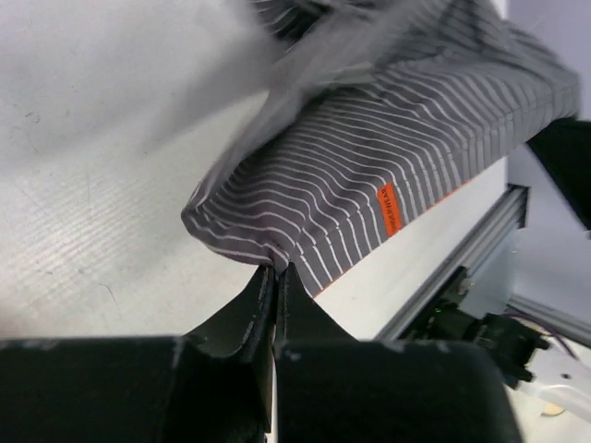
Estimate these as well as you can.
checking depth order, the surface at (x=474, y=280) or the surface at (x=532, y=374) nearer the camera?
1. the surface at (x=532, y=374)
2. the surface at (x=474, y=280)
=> 1
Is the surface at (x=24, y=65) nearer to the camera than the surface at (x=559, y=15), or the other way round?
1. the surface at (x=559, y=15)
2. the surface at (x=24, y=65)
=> 2
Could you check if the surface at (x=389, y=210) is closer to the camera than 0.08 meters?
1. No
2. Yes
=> 1
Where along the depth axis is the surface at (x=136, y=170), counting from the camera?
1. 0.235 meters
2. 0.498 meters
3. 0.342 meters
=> 1
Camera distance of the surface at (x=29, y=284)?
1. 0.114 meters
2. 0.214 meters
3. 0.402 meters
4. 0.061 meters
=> 2
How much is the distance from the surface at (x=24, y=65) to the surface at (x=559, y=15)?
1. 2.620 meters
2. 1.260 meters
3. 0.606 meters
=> 3
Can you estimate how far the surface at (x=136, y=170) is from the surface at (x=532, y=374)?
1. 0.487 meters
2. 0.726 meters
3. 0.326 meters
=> 1
